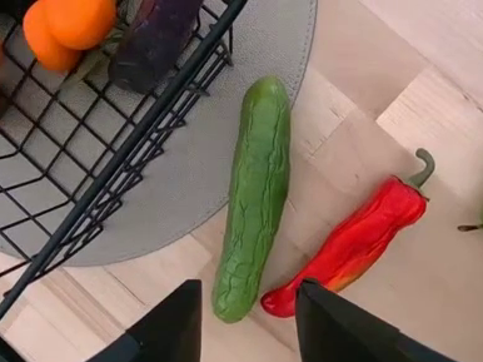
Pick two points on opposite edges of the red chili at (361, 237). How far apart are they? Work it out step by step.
Actual span: about 14.0 cm
Opposite edges: (280, 316), (433, 170)
Apparent span = sqrt((433 - 280)^2 + (316 - 170)^2) = 211 px
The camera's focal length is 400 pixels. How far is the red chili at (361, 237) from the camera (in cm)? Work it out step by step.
Depth = focal length * actual span / apparent span = 400 * 14.0 / 211 = 26.5 cm
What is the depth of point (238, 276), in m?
0.265
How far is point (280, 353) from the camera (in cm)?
30.2
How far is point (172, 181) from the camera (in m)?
0.300
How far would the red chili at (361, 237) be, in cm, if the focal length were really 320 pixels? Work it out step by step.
Depth = focal length * actual span / apparent span = 320 * 14.0 / 211 = 21.2 cm
